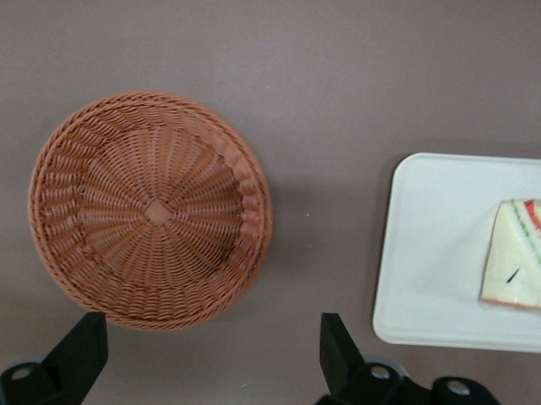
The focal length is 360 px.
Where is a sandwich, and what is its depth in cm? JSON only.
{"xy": [512, 268], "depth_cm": 48.9}
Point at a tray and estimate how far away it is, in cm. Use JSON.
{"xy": [428, 253], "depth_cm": 48.9}
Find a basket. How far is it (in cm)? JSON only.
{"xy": [153, 211], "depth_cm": 47.3}
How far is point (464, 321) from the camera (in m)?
0.506
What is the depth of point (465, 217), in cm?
47.8
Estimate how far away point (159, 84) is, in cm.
45.5
